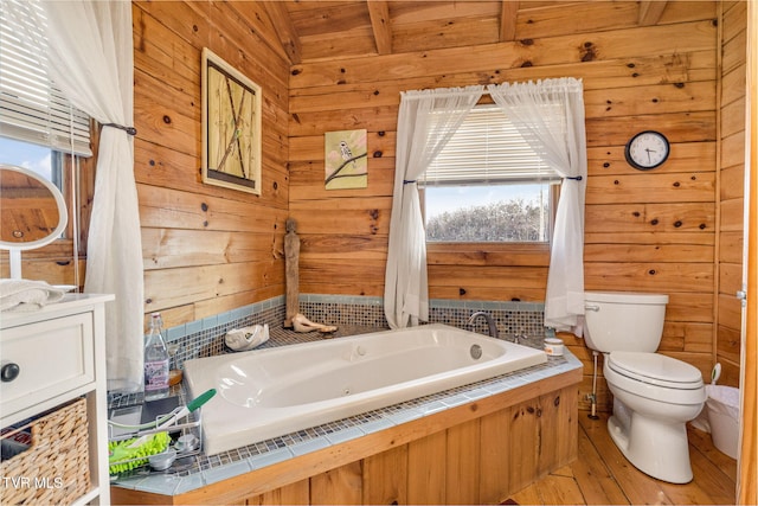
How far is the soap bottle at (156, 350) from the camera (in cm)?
129.2
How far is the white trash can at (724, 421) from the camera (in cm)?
171.5
